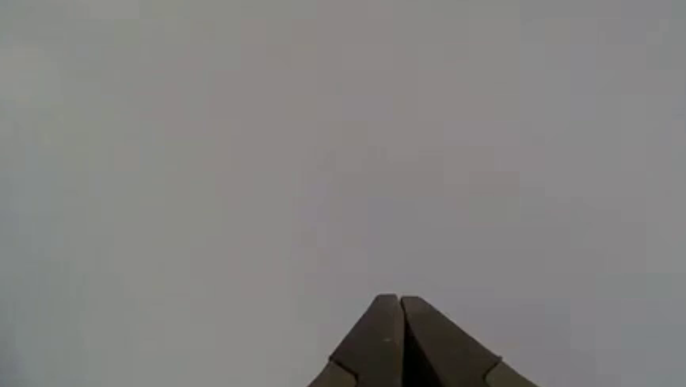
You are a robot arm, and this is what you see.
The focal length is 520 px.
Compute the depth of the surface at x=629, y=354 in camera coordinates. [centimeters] About 20.2 cm.
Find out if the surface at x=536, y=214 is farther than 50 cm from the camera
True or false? False.
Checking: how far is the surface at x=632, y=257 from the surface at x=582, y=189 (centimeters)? Straight line: 3.4 cm.
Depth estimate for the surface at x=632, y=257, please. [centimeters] Roughly 20.7 cm from the viewpoint.
